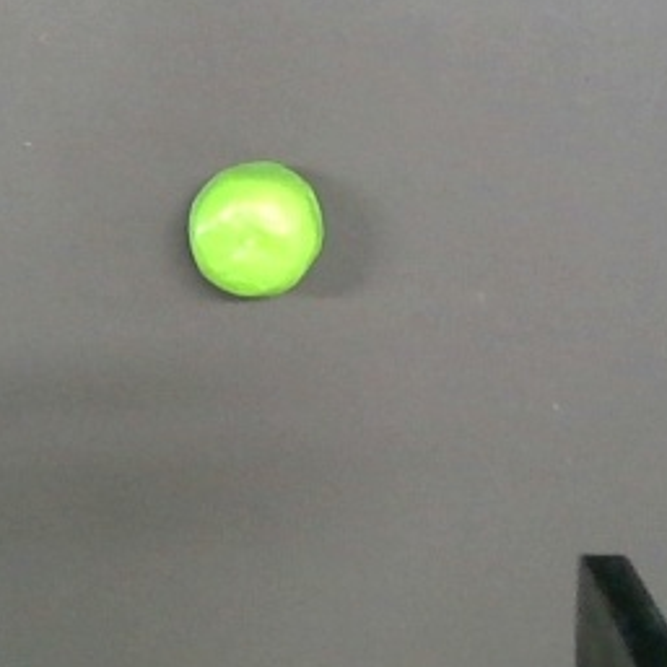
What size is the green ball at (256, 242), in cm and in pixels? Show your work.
Actual span ≈ 7.5 cm
Opposite edges: (256, 162), (256, 297)
Span in the image = 297 - 162 = 135 px
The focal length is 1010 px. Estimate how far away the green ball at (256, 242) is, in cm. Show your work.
Depth = focal length * actual span / span in the image = 1010 * 7.5 / 135 = 56.1 cm
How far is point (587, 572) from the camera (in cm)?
14.1
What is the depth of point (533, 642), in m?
0.666
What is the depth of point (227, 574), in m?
0.659
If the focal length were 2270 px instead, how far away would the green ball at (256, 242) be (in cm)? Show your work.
Depth = focal length * actual span / span in the image = 2270 * 7.5 / 135 = 126.1 cm
